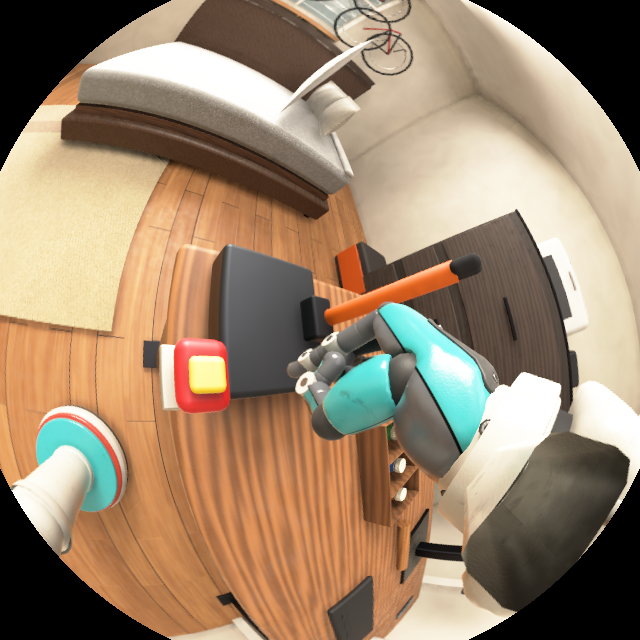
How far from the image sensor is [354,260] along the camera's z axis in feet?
5.281

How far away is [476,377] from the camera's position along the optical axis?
0.130ft

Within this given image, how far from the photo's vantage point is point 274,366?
0.204 m

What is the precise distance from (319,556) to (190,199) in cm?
152.6

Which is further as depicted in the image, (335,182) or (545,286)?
(335,182)

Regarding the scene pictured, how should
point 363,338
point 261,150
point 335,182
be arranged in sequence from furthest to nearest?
point 335,182 > point 261,150 > point 363,338

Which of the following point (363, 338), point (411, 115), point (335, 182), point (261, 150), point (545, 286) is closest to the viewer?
point (363, 338)

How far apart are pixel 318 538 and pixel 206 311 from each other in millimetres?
372

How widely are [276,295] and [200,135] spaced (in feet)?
4.458

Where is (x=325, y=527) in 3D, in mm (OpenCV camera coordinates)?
(9, 329, 223)

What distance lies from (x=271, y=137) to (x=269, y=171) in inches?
10.73

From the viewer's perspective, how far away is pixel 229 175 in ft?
3.539

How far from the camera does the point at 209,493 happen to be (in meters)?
0.149

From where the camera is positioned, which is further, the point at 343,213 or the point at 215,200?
the point at 343,213

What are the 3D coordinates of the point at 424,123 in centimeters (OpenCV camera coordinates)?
(148.9, -279.9, 183.2)

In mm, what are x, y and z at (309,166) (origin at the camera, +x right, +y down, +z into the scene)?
(-72, -1047, 1188)

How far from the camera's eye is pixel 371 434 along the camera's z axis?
309mm

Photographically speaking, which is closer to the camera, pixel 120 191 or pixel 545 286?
pixel 120 191

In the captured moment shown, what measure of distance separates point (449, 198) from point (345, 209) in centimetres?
124.1

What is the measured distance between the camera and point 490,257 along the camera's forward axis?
0.901m

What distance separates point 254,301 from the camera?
207 mm

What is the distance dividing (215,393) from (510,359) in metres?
1.272

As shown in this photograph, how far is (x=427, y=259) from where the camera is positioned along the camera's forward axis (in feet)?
3.912
